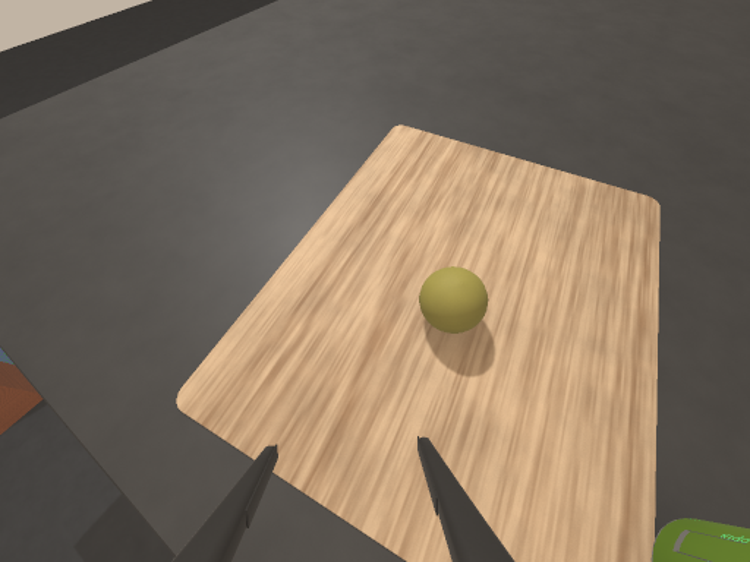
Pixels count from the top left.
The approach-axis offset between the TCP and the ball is 8cm.
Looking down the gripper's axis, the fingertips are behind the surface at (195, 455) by 8cm.
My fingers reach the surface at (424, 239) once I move 7cm to the right, 11cm up and 19cm forward.
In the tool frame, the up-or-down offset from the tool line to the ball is 6cm up.
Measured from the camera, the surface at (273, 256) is 31cm away.
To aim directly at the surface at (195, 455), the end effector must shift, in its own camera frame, down.
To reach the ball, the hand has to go right.
